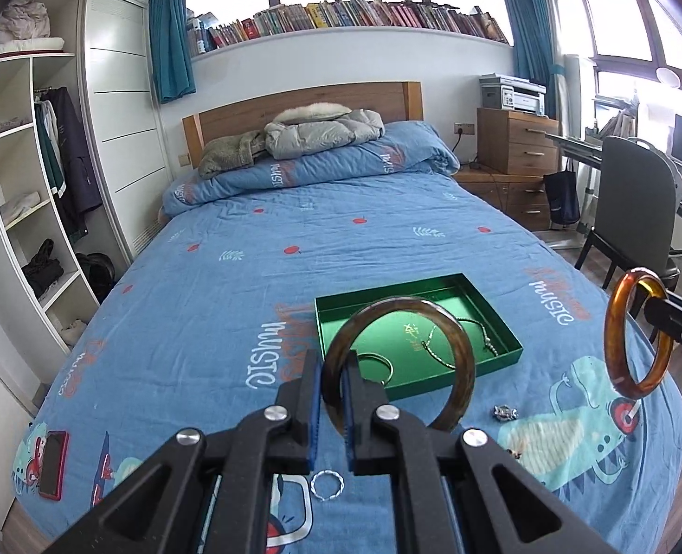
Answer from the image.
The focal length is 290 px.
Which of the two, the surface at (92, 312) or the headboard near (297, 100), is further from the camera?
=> Probably the headboard near (297, 100).
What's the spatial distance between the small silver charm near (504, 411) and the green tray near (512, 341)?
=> Roughly 0.122 meters.
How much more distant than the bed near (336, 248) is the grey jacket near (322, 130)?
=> That's about 0.510 meters.
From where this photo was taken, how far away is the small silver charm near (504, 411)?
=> Close to 0.304 meters.
